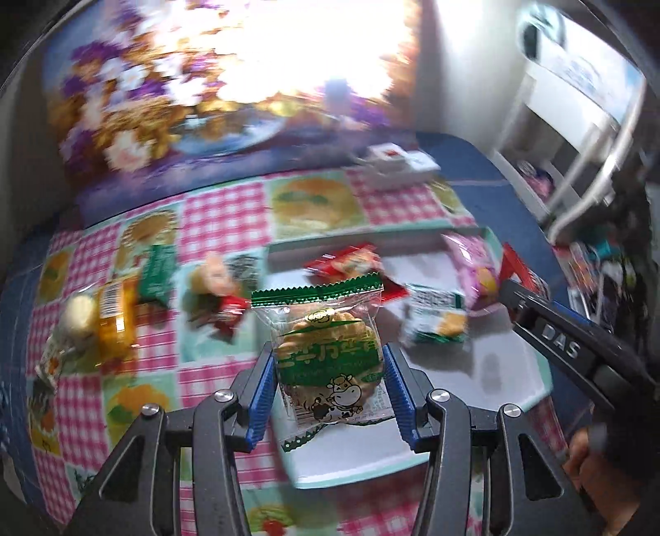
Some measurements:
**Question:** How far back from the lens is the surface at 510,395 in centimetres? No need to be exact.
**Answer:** 21 cm.

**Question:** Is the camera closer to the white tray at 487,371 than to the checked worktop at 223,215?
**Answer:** Yes.

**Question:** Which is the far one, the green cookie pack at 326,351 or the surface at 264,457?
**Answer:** The surface at 264,457.

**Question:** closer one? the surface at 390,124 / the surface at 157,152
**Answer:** The surface at 157,152.

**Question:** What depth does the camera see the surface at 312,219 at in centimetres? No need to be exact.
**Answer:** 31 cm.

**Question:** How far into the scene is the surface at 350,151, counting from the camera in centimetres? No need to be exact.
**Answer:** 35 cm.

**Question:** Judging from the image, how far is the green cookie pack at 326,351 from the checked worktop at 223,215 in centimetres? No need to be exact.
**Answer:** 28 cm.

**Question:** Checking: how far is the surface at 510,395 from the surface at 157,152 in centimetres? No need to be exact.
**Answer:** 56 cm.

